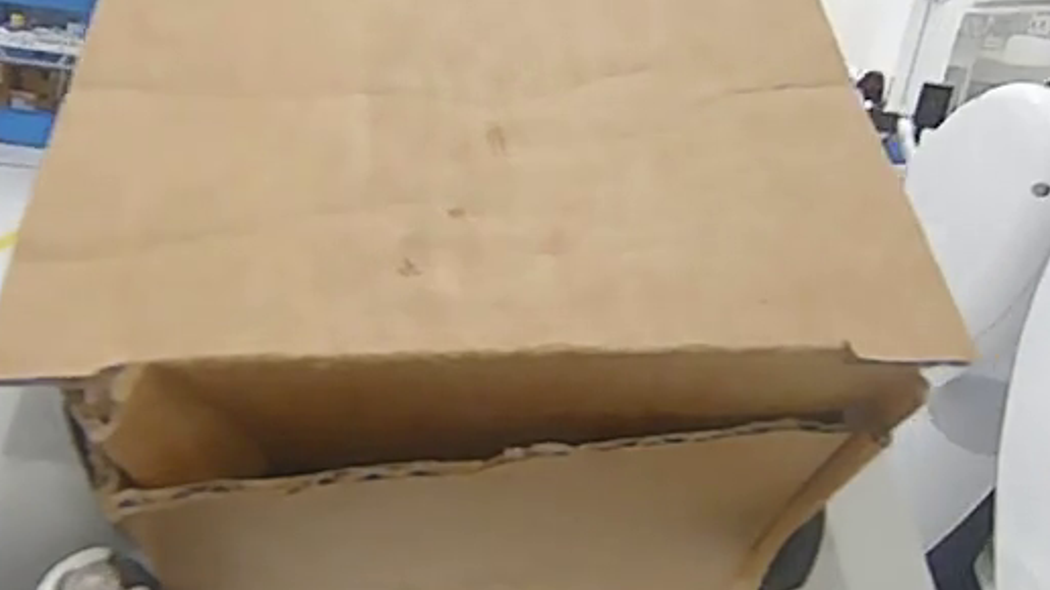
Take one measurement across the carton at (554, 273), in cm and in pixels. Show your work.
True span ≈ 8.7 cm
Endpoints: (0, 292), (935, 261)
Span in the image = √((935 − 0)² + (292 − 261)²) = 936 px
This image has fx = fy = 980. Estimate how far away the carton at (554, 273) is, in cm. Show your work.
Distance from the camera = focal length × true span / span in the image = 980 × 8.7 / 936 = 9.1 cm
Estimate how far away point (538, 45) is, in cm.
10.8
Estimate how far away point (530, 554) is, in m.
0.111
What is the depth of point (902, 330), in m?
0.086
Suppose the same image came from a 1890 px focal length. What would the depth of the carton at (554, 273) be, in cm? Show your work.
Distance from the camera = focal length × true span / span in the image = 1890 × 8.7 / 936 = 17.6 cm
